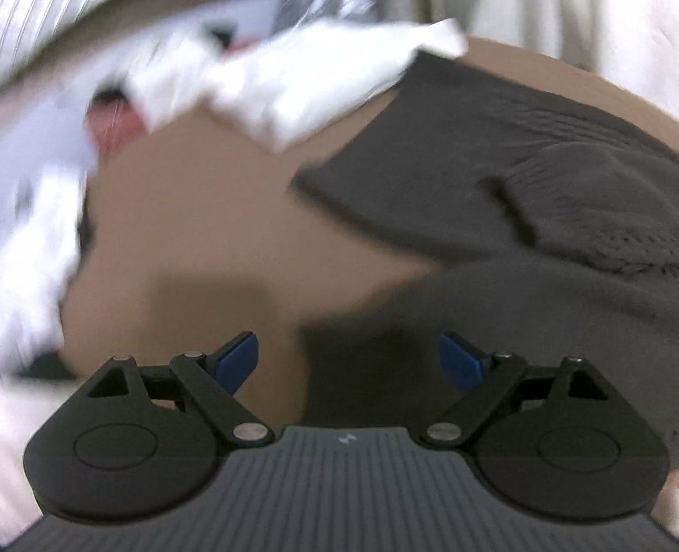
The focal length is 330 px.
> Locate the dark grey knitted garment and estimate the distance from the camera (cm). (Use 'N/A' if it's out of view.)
(x=540, y=198), 26.9 centimeters
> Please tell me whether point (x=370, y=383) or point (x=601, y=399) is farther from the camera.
Point (x=370, y=383).
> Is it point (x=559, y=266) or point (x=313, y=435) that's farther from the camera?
Point (x=559, y=266).
